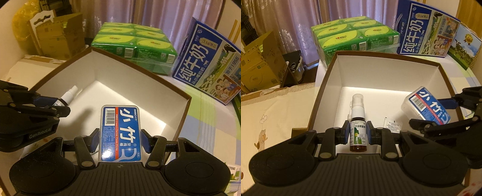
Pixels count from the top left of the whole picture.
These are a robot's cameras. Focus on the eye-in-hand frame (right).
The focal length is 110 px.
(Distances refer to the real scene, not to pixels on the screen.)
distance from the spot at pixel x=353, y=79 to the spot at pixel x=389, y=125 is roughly 5.6 inches
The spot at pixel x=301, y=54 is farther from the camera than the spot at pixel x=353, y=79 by 39.9 inches.
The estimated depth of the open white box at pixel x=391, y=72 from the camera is 9.8 inches.
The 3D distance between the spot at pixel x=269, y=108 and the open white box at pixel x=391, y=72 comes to 29.8 inches.
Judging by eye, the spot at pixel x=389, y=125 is 9.4 inches from the camera.
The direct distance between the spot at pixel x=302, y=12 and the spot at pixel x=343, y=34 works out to 43.2 inches.
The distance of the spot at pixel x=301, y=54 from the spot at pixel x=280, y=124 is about 43.6 inches.
